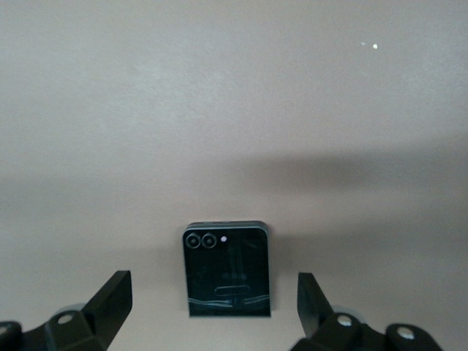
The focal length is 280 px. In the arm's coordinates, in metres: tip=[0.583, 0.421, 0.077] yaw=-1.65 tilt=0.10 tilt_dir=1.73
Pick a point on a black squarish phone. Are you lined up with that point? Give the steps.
Black squarish phone: at (227, 269)
Going straight down, the gripper lands at: (229, 239)
Offset right in the image ≈ -0.003 m
Offset up in the image ≈ -0.026 m
Image right, in the arm's axes = (cos(yaw), sin(yaw)) = (cos(-1.65), sin(-1.65)) = (-0.079, -0.997)
Image up, in the arm's axes = (-sin(yaw), cos(yaw)) = (0.997, -0.079)
Move = offset right × image right + offset up × image up = -0.003 × (-0.079, -0.997) + (-0.026) × (0.997, -0.079) = (-0.026, 0.005) m
New position = tip + move = (0.583, 0.421) + (-0.026, 0.005) = (0.557, 0.426) m
Length of the move = √((-0.026)² + 0.005²) = 0.026 m
Lined up (within 0.02 m)? 0.026 ≥ 0.02, so no
